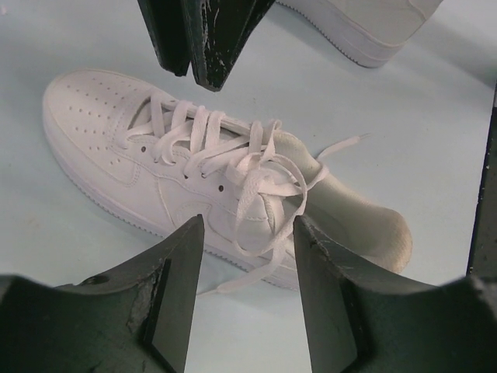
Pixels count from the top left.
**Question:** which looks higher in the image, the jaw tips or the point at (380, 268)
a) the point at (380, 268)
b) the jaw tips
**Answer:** b)

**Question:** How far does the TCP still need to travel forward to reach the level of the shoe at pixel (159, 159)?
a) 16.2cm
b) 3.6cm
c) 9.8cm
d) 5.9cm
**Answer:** d)

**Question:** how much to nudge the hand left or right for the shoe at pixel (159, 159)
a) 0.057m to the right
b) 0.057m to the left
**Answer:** b)

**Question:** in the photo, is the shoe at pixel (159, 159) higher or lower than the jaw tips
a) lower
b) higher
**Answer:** b)

